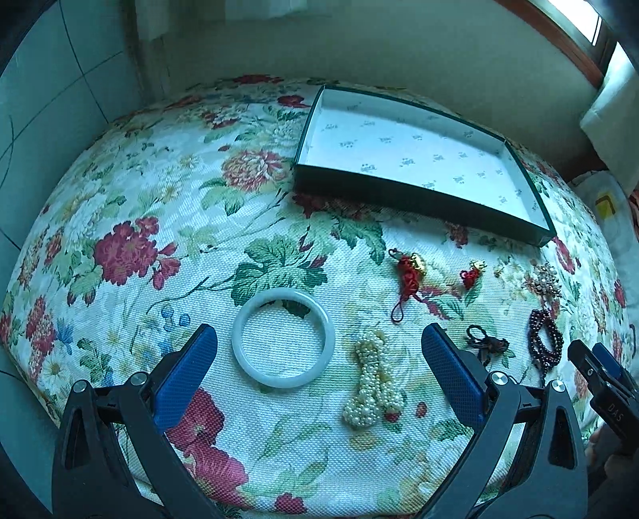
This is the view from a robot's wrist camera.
Which is farther away in this picture, point x=240, y=306 or the floral cloth seen at x=160, y=200?
Answer:
The floral cloth seen at x=160, y=200, it's more distant.
Please report the distance between the lens and point x=118, y=219.
Answer:
Somewhere near 7.7 inches.
Estimate depth: point x=374, y=236.
Answer:
Somewhere near 8.2 inches.
What is the depth value of point x=369, y=214?
Answer:
It's roughly 8.7 inches from the lens.
What's the distance to point x=148, y=328 from the camera position?
Answer:
Maybe 5.9 inches.
